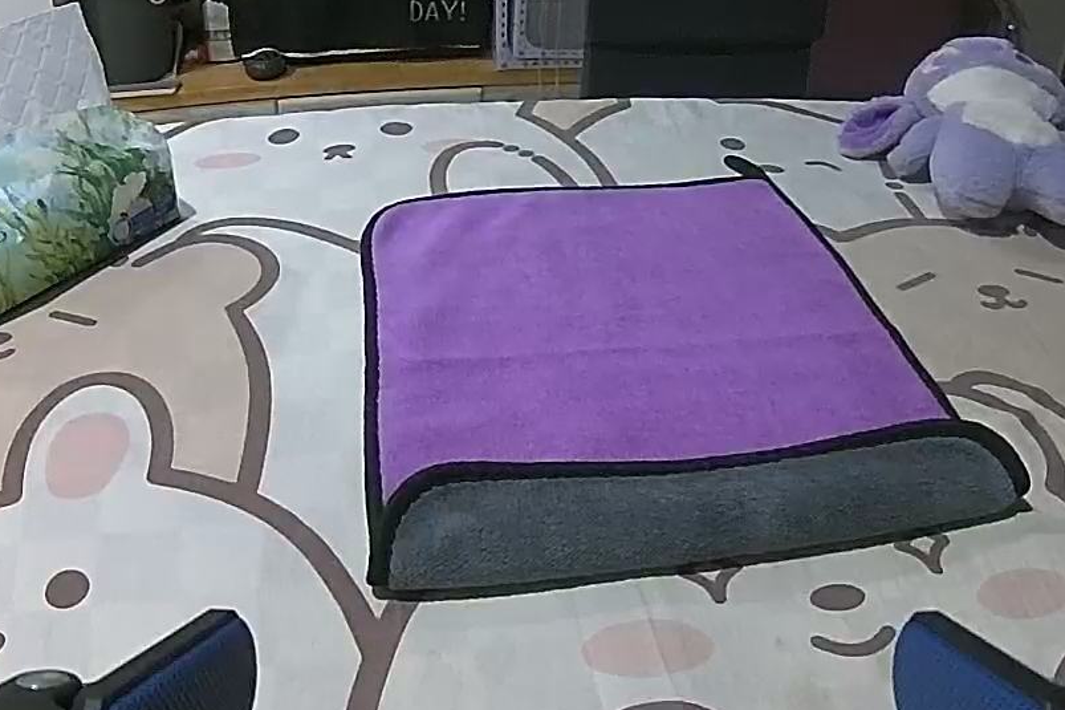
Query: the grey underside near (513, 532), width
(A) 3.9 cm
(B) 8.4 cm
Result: A
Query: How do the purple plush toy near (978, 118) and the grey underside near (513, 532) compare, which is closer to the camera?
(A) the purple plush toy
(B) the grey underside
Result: B
